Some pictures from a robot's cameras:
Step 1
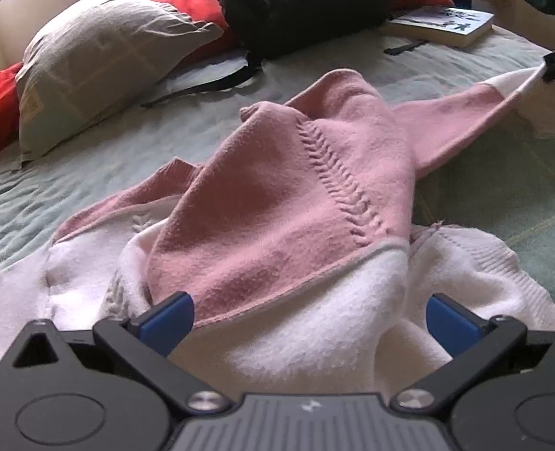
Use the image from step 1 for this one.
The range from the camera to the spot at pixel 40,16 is 1.661 m.
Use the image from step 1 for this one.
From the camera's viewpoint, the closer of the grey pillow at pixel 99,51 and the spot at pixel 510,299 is the spot at pixel 510,299.
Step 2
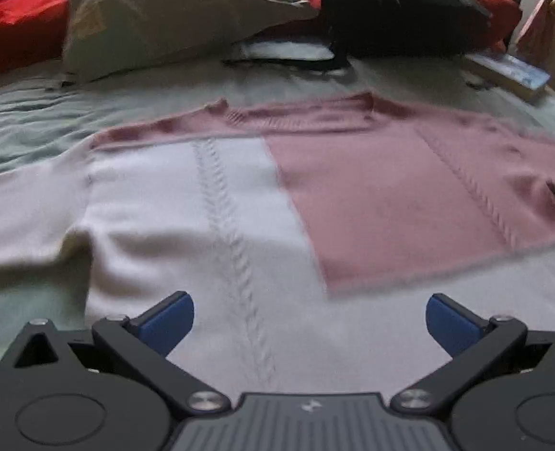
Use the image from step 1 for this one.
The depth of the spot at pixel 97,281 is 0.278 m.
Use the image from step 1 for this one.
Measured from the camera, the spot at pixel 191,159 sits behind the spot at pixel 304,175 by 0.162 m.
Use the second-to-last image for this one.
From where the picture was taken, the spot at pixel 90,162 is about 0.477 m away.
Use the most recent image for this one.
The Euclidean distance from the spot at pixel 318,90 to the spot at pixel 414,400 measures 0.462 m.
